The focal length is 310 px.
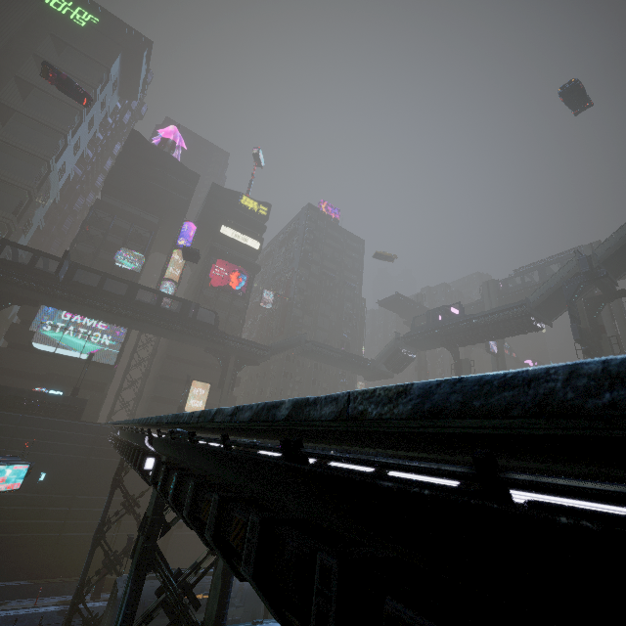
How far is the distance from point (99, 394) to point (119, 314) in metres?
12.6

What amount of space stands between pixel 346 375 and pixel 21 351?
159 ft

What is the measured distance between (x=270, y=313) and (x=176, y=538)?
4250cm

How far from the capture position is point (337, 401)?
1.33m

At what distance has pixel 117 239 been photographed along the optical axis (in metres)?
47.2

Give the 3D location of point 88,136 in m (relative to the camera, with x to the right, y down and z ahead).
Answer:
(-42.94, -33.77, 59.88)

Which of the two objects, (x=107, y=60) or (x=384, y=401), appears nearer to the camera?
(x=384, y=401)

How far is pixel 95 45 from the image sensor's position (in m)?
57.2

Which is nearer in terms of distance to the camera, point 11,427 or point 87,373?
point 11,427

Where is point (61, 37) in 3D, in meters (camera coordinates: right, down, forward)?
(-43.53, -47.59, 54.09)

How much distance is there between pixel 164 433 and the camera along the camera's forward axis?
852 cm

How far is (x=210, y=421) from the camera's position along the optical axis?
8.77ft

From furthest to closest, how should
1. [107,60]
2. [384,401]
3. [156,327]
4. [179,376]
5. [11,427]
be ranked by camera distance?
1. [107,60]
2. [179,376]
3. [156,327]
4. [11,427]
5. [384,401]

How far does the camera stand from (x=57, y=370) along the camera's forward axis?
3791cm

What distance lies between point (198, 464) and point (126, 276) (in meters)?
48.7

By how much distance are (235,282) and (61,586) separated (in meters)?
39.3

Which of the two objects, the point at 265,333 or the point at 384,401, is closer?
the point at 384,401

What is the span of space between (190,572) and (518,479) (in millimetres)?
12319

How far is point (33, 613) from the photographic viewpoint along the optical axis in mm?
20859

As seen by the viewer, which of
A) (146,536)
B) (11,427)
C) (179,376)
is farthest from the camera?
(179,376)

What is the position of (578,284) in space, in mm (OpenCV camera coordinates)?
(26580, -2888, 31328)

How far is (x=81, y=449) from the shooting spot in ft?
95.0

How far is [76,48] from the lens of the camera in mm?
55125
